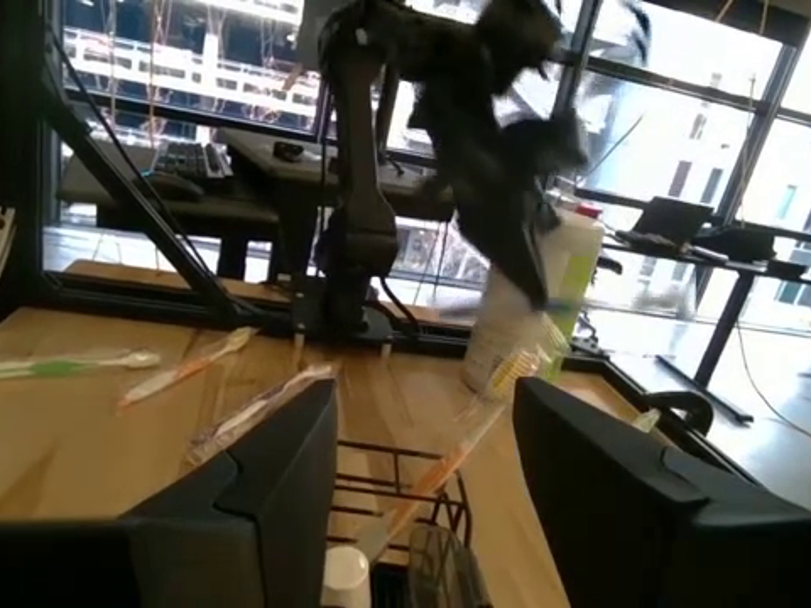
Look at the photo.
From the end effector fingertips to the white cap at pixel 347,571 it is 143 mm.
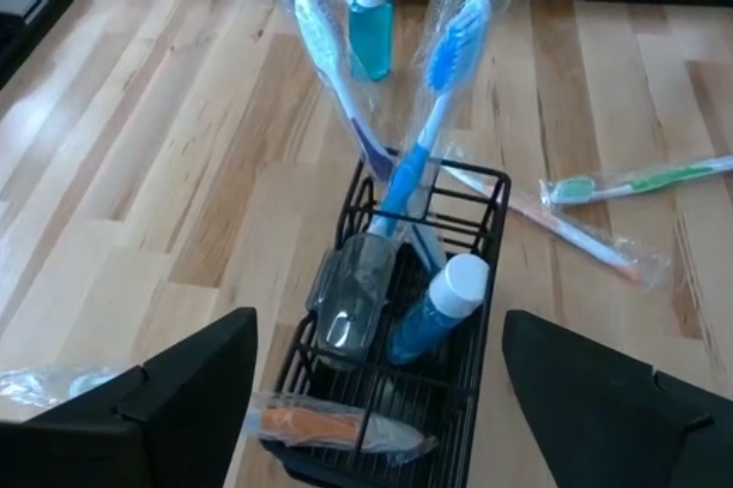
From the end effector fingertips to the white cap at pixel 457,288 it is 89 mm.
